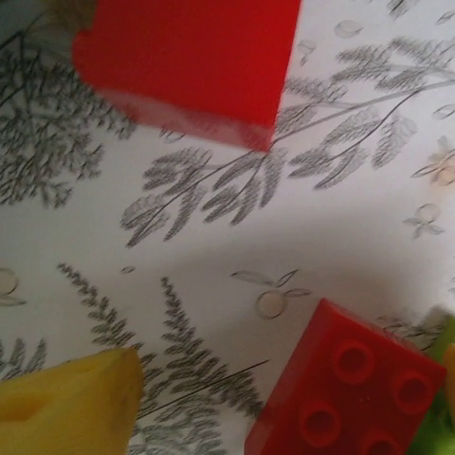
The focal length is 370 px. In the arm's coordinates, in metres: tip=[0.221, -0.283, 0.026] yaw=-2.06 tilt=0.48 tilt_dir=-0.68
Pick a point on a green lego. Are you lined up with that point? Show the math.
Green lego: at (434, 434)
Spot straight below the gripper: (290, 363)
Gap right in the image ≈ 0.039 m
Gap up in the image ≈ -0.021 m
Image right, in the arm's axes = (cos(yaw), sin(yaw)) = (cos(-2.06), sin(-2.06)) = (-0.470, -0.883)
Image up, in the arm's axes = (-sin(yaw), cos(yaw)) = (0.883, -0.470)
Move = gap right * image right + gap up * image up = 0.039 * (-0.470, -0.883) + (-0.021) * (0.883, -0.470) = (-0.037, -0.025) m
Goal = tip + move = (0.221, -0.283) + (-0.037, -0.025) = (0.184, -0.308) m
Length of the move = sqrt((-0.037)^2 + (-0.025)^2) = 0.045 m
Lined up (within 0.02 m)? 0.045 >= 0.02, so no
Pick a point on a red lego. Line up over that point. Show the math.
Red lego: at (342, 389)
Spot straight below the gripper: (290, 363)
Gap right in the image ≈ 0.011 m
Gap up in the image ≈ -0.004 m
Image right, in the arm's axes = (cos(yaw), sin(yaw)) = (cos(-2.06), sin(-2.06)) = (-0.470, -0.883)
Image up, in the arm's axes = (-sin(yaw), cos(yaw)) = (0.883, -0.470)
Move = gap right * image right + gap up * image up = 0.011 * (-0.470, -0.883) + (-0.004) * (0.883, -0.470) = (-0.009, -0.008) m
Goal = tip + move = (0.221, -0.283) + (-0.009, -0.008) = (0.212, -0.291) m
Length of the move = sqrt((-0.009)^2 + (-0.008)^2) = 0.012 m
Already lined up (within 0.02 m)? 0.012 < 0.02, so yes
